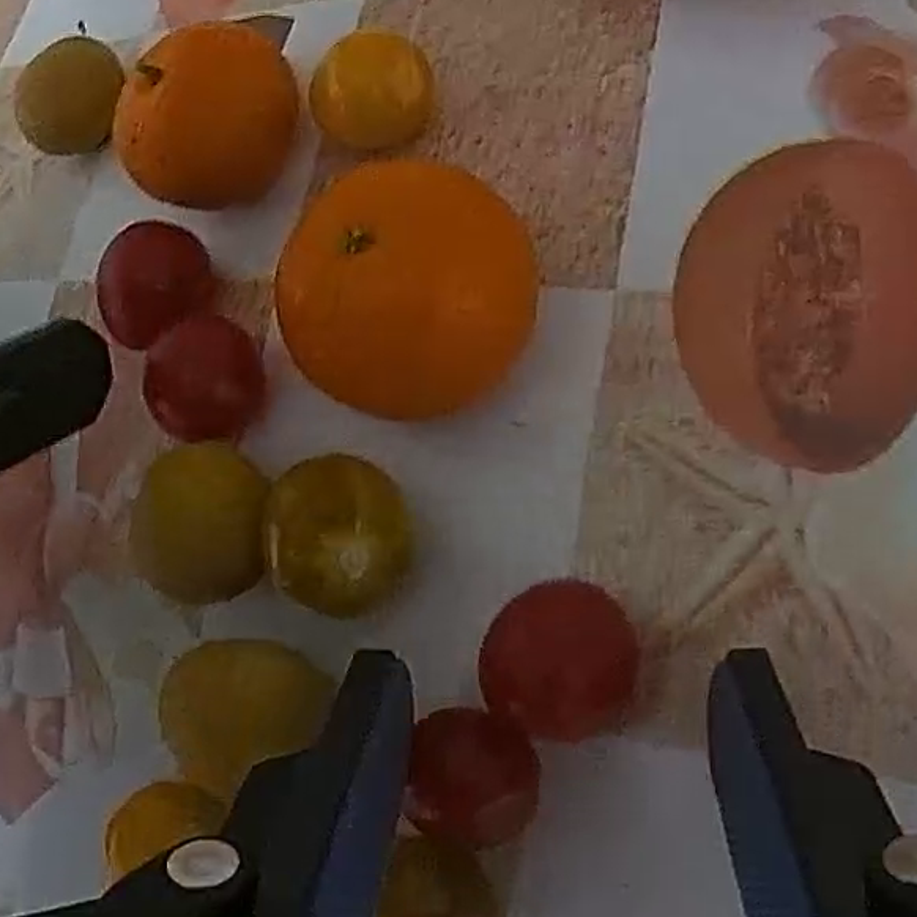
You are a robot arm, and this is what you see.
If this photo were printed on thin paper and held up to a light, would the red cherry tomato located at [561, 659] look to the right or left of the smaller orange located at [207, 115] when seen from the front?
right
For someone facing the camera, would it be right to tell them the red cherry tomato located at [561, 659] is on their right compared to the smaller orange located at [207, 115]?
no
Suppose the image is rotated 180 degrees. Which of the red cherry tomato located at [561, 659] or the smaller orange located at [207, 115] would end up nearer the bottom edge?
the smaller orange
